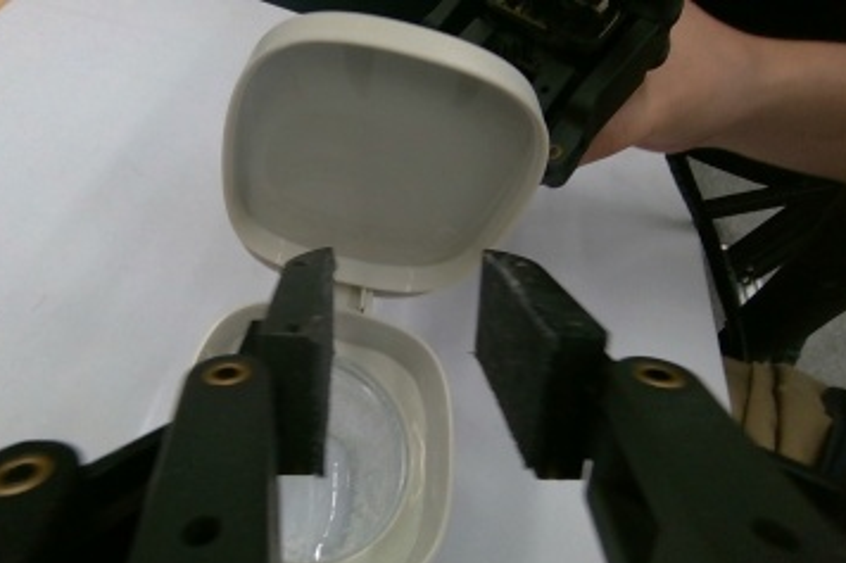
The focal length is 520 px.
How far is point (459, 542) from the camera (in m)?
0.224
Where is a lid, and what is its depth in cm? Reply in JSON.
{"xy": [383, 155], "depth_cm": 12.4}
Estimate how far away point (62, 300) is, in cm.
24.3
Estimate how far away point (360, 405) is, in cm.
16.8
